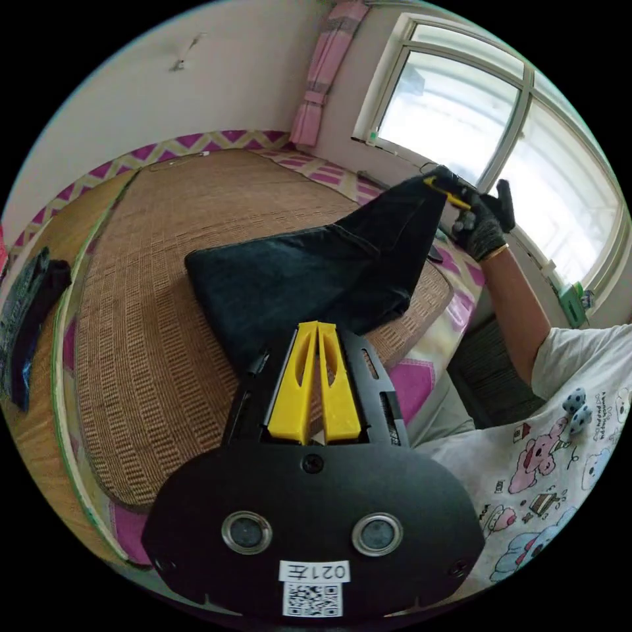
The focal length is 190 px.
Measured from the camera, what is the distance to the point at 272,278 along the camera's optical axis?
32.1 cm

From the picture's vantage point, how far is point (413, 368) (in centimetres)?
31.2

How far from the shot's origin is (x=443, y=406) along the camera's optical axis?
0.45m

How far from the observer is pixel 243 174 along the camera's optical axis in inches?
26.63

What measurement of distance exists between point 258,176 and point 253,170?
132mm

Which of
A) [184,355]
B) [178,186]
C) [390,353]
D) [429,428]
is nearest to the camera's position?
[184,355]

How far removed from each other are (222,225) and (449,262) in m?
0.82

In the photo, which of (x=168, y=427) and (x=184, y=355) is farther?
(x=184, y=355)

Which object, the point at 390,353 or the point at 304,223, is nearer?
the point at 390,353

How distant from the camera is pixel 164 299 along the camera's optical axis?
25.7 centimetres

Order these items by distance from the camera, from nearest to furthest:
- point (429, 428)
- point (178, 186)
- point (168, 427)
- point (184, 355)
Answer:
point (168, 427), point (184, 355), point (429, 428), point (178, 186)

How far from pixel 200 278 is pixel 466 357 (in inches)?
59.22

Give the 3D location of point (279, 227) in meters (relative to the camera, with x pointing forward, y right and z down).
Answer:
(0.442, -0.103, -0.244)

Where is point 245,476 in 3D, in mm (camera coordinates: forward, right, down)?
(42, -22, 46)

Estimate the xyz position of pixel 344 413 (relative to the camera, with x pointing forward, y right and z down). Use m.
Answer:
(0.069, 0.010, 0.037)

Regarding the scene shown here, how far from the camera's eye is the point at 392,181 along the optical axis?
103.2 cm

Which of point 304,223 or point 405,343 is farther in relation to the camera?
point 304,223

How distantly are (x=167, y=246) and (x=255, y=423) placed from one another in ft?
1.53

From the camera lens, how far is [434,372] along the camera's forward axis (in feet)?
1.05

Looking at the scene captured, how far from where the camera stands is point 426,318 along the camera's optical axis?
38.8 cm

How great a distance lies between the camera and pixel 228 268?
1.004ft

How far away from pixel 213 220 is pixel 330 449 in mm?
555

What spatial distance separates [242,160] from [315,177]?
518mm
